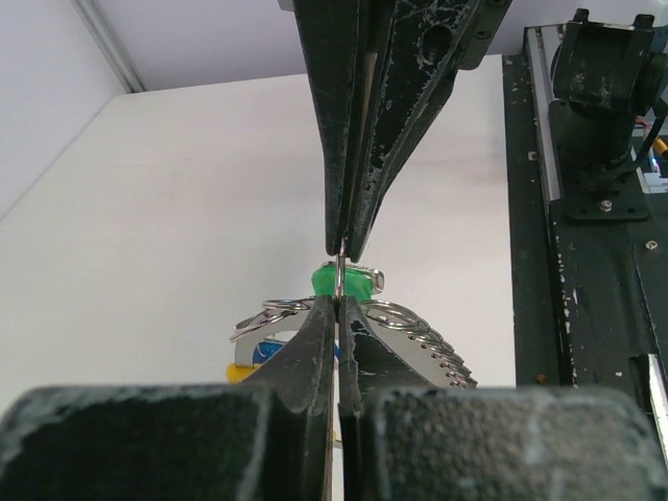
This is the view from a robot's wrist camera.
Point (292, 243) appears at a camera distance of 0.50 metres.
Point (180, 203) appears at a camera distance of 0.59 metres.
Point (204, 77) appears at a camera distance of 0.86 metres.
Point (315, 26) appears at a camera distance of 0.11 metres.
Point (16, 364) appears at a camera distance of 0.47 metres.
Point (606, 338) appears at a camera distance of 0.34 metres.
